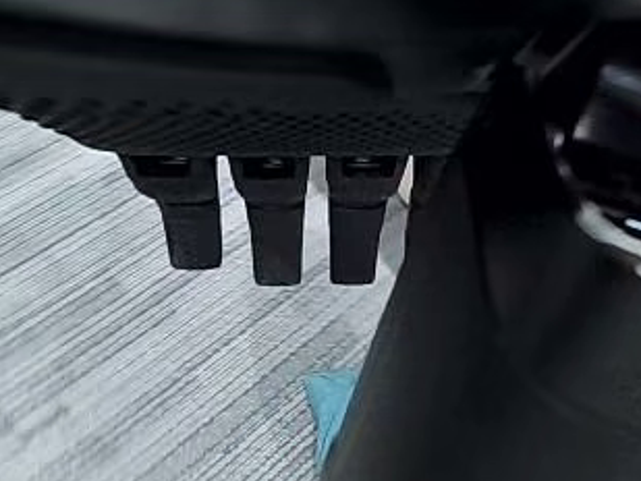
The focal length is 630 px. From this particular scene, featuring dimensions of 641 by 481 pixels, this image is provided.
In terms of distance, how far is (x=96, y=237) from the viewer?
634 millimetres

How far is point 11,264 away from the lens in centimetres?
61.8

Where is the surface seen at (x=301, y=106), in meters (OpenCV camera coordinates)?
(-0.002, -0.016, 0.075)

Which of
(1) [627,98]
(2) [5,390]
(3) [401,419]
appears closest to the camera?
(1) [627,98]

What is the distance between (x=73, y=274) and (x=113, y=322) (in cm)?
6.1

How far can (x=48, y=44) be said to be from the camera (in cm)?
6.4

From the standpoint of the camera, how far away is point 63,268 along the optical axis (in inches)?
24.50

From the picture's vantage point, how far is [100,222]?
2.094ft

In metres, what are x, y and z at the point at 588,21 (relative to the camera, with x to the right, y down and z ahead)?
(0.025, -0.021, 0.058)

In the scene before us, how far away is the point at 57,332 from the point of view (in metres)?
0.607

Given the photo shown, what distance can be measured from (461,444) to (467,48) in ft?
0.150

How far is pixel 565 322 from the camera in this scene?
0.211ft

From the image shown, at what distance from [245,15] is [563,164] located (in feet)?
0.115

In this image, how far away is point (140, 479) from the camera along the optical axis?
1.922 feet

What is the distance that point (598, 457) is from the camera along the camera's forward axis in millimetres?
67

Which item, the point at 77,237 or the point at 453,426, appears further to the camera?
the point at 77,237

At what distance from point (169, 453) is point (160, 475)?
0.80 inches

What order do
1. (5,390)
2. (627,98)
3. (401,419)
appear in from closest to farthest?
1. (627,98)
2. (401,419)
3. (5,390)

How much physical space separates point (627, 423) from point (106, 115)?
0.228ft

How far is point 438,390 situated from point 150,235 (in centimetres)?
59.5

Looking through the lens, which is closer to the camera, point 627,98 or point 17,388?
point 627,98

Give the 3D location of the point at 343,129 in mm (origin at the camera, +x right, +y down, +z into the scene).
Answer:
(3, -15, 84)
